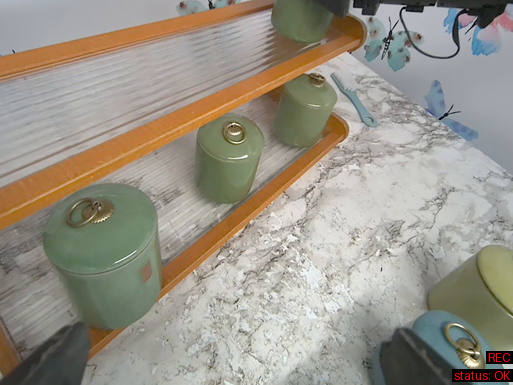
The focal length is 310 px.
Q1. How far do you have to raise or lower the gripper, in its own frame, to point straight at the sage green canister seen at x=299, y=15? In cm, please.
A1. 6.4 up

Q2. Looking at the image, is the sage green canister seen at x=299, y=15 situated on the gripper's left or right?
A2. right

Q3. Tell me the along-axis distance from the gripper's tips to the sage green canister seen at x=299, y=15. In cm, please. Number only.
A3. 32.3

